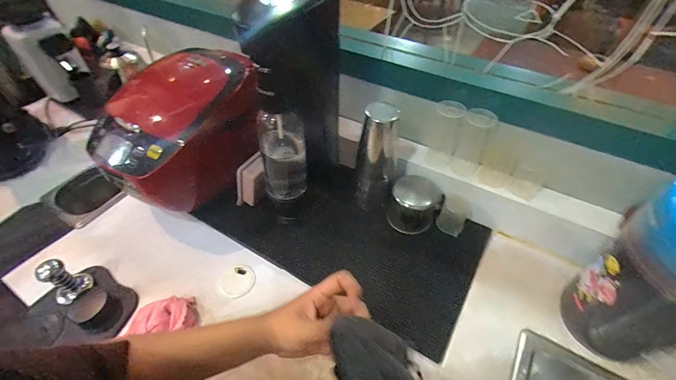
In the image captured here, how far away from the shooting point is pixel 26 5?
1.00 metres

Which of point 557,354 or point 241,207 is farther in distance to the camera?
point 241,207

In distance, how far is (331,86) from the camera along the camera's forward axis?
22.85 inches

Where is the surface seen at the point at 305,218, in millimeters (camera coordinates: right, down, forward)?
(-70, 63, 709)

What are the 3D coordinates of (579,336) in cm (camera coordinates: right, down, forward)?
(39.9, 24.3, 53.8)

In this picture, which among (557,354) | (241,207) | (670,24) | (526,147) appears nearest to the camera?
(670,24)

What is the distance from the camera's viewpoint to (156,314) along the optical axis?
0.55m

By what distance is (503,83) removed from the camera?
0.59m

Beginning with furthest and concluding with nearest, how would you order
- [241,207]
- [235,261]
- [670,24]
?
[241,207]
[235,261]
[670,24]

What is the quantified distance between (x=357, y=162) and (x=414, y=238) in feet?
0.66

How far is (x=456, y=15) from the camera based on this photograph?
0.56m

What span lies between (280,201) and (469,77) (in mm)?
442

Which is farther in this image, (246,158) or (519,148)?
(246,158)

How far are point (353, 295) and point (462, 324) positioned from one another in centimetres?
28.2

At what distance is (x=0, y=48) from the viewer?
0.98 metres

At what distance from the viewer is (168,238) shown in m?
0.68

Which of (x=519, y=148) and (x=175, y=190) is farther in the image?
(x=175, y=190)

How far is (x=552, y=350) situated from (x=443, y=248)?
242 mm

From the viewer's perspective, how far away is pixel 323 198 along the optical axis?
692 mm

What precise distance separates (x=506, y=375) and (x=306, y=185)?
1.534 ft

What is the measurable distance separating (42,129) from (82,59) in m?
0.23

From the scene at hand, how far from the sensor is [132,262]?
2.163 ft

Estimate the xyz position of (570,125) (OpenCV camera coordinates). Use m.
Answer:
(0.399, -0.110, 0.559)
